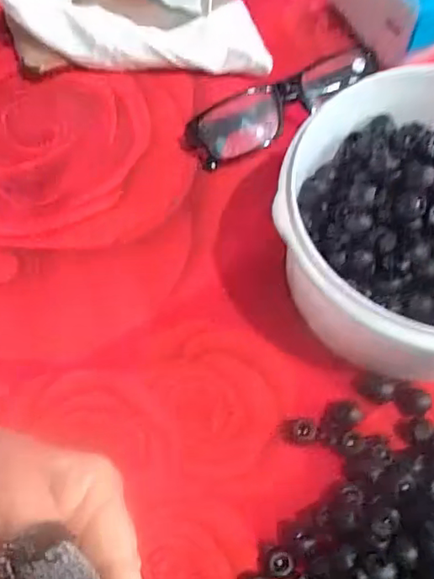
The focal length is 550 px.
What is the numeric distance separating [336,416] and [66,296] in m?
0.176

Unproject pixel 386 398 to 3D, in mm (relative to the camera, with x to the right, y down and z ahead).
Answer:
(94, 63, 305)

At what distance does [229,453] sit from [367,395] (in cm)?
8.4

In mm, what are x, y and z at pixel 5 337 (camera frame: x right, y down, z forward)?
(-125, 31, 325)

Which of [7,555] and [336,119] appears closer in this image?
[7,555]

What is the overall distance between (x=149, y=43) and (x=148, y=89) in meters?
0.031

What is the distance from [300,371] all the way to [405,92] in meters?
0.164

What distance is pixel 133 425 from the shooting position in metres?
0.299

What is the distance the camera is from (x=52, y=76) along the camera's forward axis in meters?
0.430

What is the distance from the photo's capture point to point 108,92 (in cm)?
42.3

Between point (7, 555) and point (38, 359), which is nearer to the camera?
point (7, 555)

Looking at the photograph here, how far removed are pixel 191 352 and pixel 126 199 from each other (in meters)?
0.116

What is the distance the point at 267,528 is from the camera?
272 millimetres

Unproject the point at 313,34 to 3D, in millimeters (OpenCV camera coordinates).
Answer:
(71, -181, 466)

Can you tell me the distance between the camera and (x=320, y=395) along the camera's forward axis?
31.0 cm

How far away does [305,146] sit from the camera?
0.326m

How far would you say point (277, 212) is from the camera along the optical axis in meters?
0.290

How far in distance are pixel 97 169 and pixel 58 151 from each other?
3.1 cm

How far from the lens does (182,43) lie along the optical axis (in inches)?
17.14

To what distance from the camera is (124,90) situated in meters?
0.426
